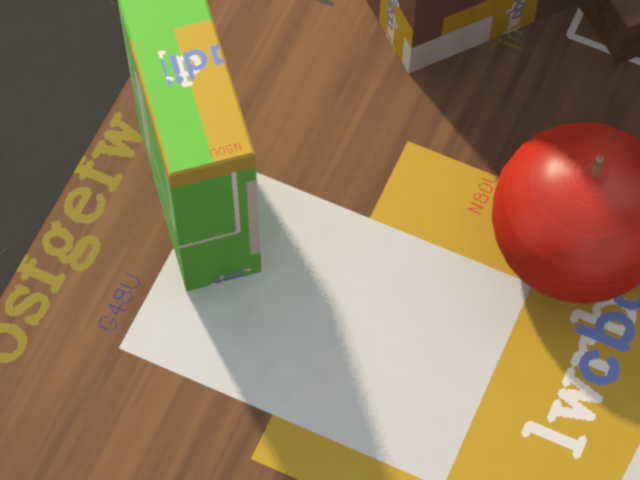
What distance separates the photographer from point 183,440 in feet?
1.993

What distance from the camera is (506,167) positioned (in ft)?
2.004

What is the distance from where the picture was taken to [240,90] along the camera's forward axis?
0.669 m

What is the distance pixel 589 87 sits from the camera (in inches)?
26.40

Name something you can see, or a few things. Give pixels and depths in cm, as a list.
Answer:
- box (194,138): 55.8 cm

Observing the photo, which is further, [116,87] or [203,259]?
[116,87]

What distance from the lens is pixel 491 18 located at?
664mm

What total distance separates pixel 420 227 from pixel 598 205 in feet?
0.268

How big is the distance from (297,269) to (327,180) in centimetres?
3.8

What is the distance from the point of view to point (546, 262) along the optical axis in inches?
23.34

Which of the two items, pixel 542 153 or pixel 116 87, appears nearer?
pixel 542 153

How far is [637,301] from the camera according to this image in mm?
632

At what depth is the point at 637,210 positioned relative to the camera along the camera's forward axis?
58.7 cm

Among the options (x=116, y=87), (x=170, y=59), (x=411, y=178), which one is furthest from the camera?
(x=116, y=87)

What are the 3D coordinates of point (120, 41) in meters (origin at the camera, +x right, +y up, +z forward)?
(-0.172, 0.171, 1.518)

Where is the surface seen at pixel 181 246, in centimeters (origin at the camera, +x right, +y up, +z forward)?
(-4.7, -0.2, 59.8)

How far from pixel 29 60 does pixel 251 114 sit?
880 millimetres
